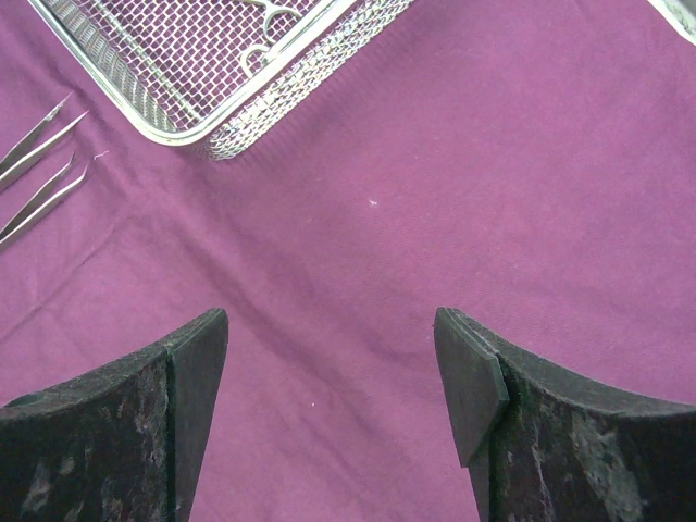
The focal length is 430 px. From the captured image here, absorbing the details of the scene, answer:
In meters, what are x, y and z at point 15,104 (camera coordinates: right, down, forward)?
(-0.221, -0.104, 0.279)

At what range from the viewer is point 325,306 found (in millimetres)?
266

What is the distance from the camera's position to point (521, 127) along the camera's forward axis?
0.260m

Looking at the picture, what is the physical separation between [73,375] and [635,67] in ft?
1.317

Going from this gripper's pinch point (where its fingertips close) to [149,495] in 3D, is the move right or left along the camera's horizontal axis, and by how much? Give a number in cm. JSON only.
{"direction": "left", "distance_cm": 3.5}

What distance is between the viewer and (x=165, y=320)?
27.2cm

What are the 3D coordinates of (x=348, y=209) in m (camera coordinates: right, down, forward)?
(-0.001, -0.033, 0.266)

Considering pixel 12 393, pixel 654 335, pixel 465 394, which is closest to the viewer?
pixel 465 394

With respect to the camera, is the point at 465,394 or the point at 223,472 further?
the point at 223,472

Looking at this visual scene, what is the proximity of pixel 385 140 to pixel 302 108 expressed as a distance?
2.21 inches

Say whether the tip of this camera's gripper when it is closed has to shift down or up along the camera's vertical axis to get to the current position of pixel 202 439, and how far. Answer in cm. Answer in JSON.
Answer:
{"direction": "down", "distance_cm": 3.2}

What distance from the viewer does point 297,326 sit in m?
0.266

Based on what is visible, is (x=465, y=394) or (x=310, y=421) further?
(x=310, y=421)

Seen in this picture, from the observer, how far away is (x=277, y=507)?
0.266m

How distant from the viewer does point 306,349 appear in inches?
10.46

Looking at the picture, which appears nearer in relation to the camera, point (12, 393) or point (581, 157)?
point (581, 157)

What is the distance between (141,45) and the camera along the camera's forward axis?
273 millimetres

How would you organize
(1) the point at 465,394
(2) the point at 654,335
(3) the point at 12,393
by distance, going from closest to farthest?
(1) the point at 465,394
(2) the point at 654,335
(3) the point at 12,393

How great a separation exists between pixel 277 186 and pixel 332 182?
3.4cm

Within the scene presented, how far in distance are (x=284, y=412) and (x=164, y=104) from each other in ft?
0.685

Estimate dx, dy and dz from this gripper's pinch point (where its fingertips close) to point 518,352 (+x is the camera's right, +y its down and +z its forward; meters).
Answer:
(0.046, 0.003, -0.049)

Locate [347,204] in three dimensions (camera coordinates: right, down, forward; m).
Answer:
(-0.002, -0.036, 0.266)

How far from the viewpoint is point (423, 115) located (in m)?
0.264

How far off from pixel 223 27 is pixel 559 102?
21.4cm

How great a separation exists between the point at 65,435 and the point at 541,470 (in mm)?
75

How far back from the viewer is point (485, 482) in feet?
0.322

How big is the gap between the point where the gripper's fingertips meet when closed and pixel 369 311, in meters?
0.117
